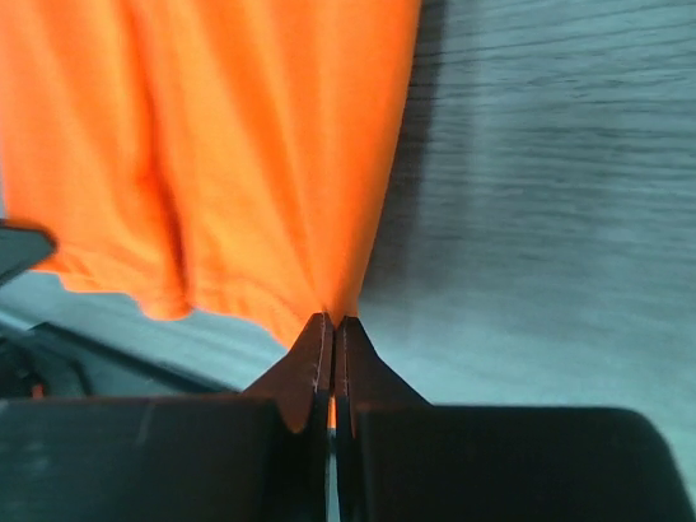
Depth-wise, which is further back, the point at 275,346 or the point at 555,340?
the point at 275,346
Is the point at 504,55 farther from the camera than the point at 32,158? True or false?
false
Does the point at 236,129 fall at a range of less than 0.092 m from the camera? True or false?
false
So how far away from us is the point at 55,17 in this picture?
approximately 0.201 m
